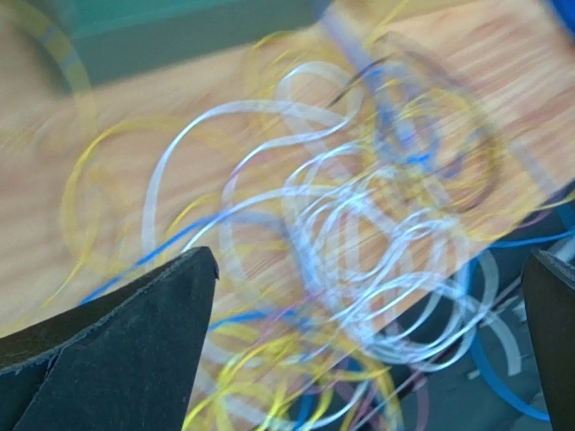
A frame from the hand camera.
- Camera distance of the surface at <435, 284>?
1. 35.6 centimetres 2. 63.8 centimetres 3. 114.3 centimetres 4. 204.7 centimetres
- 1.
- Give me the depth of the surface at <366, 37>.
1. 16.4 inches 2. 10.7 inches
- 1.
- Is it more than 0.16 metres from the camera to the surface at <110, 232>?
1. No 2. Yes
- 2.
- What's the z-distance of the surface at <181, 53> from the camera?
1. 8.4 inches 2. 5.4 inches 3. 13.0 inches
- 3.
